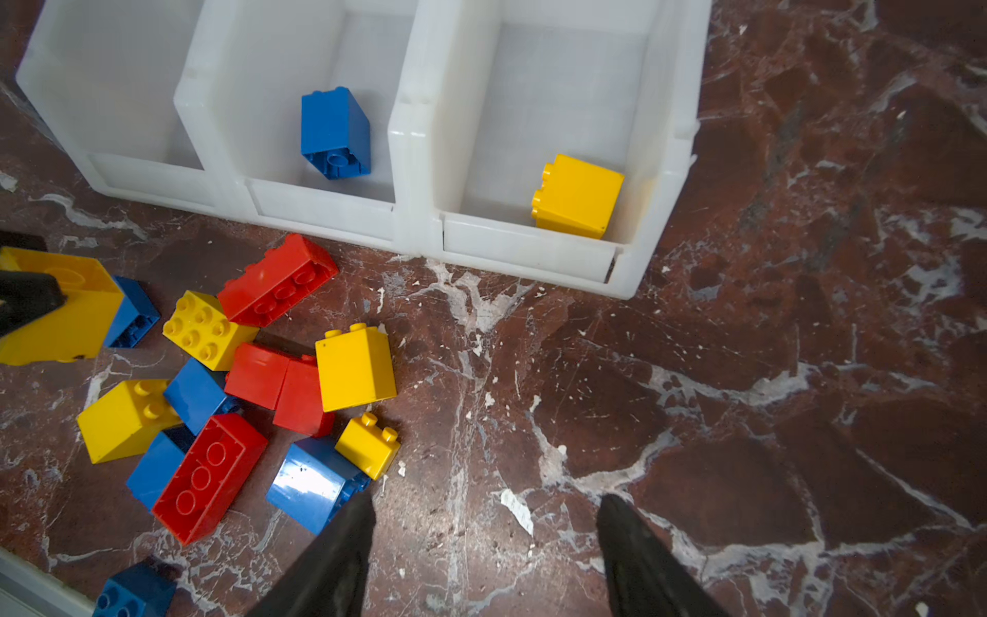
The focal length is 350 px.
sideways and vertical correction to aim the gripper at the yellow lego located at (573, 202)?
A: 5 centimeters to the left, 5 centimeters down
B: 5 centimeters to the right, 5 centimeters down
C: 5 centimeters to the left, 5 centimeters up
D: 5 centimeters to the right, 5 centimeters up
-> D
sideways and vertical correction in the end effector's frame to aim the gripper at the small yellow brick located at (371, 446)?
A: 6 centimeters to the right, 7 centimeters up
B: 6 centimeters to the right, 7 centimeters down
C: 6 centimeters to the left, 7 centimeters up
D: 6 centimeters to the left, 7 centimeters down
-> D
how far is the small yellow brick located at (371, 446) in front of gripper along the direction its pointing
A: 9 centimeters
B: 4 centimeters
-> A
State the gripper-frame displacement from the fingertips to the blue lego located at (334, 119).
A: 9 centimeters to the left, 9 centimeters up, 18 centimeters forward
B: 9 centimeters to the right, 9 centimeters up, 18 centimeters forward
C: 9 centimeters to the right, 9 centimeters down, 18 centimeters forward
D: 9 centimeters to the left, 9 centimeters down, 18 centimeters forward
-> A
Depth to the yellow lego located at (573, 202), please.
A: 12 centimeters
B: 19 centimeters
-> B
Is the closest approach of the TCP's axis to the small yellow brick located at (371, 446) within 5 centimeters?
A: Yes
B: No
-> B
